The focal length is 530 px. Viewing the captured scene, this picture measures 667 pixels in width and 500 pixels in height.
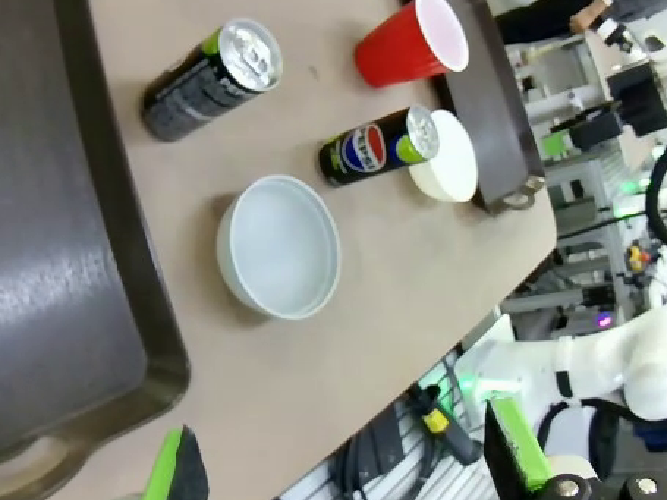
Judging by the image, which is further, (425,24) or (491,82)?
(491,82)

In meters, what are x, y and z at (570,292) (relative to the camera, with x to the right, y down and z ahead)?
(1.102, 0.204, 2.304)

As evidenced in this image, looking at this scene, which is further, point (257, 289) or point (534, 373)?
point (534, 373)

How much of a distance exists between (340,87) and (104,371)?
1.322 feet

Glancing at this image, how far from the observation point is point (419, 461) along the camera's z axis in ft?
2.604

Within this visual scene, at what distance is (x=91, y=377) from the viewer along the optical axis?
34.0 cm

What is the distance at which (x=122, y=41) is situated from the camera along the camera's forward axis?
0.394m

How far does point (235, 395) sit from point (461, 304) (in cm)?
35.9

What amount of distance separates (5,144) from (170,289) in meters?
0.168

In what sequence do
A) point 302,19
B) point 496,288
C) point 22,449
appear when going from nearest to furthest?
point 22,449, point 302,19, point 496,288

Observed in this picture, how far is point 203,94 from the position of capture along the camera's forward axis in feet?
1.130

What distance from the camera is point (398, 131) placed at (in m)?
0.451

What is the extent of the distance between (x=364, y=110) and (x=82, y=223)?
366 millimetres

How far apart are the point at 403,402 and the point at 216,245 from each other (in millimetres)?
456

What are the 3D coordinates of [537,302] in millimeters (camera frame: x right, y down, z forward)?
(963, 254, 2388)

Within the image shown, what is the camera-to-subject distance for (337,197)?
1.808 feet

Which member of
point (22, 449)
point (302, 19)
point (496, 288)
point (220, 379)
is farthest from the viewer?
point (496, 288)

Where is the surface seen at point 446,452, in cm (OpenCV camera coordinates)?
(19.2, 34.1, 84.2)

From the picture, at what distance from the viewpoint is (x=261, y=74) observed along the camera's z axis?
0.335m

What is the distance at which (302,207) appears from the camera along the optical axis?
475 millimetres

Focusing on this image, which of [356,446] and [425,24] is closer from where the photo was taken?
[425,24]

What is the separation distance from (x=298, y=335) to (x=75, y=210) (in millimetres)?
234

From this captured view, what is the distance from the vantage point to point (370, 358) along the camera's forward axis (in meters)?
0.551
